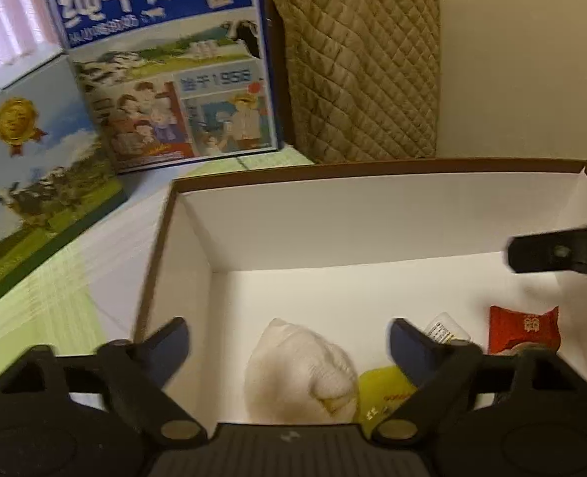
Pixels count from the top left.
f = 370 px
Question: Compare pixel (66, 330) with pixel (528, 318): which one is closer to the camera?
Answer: Weighing pixel (66, 330) against pixel (528, 318) for camera distance, the nearer is pixel (528, 318).

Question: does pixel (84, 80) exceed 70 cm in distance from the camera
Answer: No.

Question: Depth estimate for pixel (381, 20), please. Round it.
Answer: From the viewpoint of this photo, pixel (381, 20) is 55 cm away.

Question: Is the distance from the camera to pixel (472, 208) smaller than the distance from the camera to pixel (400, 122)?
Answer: Yes.

